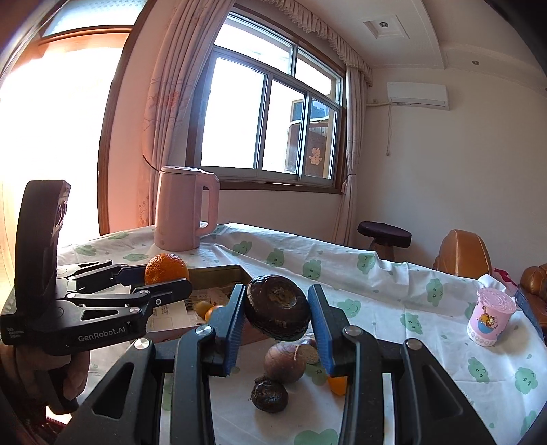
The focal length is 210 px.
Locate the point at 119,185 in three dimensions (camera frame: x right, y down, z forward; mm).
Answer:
(-862, -278, 897)

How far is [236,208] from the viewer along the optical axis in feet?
4.92

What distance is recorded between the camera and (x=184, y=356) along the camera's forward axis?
61mm

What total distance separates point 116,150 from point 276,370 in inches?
48.26

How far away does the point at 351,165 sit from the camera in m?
2.22

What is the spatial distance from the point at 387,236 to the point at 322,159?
3.669 feet

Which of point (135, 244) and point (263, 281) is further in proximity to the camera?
point (135, 244)

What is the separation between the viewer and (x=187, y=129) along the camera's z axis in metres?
1.08

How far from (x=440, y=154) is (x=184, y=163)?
251.0cm

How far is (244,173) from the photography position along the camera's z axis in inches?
60.53

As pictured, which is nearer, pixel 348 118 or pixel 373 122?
pixel 348 118

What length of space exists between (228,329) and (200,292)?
11.92 inches

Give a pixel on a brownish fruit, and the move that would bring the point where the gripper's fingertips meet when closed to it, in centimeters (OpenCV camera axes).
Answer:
[284, 362], offset (0.7, 9.0, 5.4)

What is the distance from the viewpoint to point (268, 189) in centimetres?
165.5

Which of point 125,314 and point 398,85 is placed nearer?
point 125,314

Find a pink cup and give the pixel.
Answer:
[489, 316]

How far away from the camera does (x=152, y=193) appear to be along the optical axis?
961mm

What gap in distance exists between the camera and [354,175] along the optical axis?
89.16 inches

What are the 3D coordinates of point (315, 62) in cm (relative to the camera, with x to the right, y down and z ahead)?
(43.2, -191.6, 170.1)
